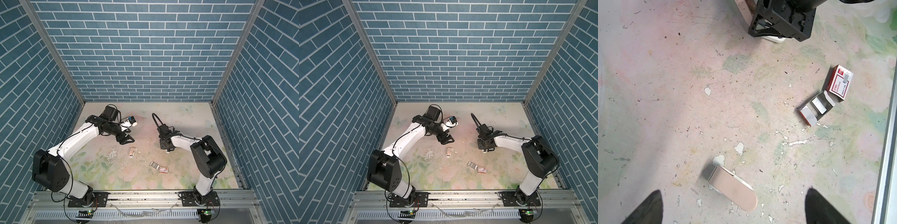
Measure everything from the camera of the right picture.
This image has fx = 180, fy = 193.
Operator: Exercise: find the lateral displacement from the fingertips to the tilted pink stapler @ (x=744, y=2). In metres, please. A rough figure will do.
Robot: 0.02 right
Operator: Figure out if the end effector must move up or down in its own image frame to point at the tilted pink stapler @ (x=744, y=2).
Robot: up
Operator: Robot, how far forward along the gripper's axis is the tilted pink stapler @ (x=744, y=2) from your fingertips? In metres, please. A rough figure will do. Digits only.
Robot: 0.22
